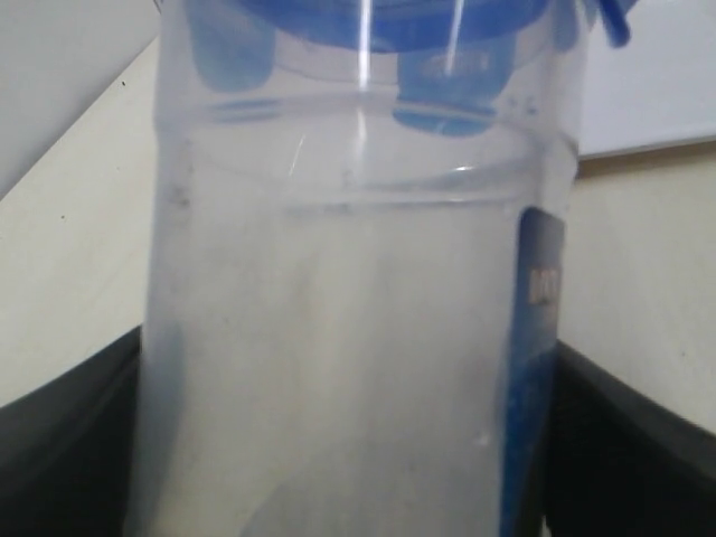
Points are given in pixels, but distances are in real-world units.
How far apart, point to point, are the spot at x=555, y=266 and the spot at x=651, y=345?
4.7 cm.
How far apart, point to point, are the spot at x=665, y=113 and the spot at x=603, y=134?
2.9 cm.
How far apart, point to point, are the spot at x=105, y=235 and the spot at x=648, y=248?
29.5 cm.
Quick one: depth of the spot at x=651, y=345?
17.6 cm.
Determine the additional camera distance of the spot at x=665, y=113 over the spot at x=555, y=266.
4.5 cm.
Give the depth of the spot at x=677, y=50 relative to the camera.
29.3 cm.
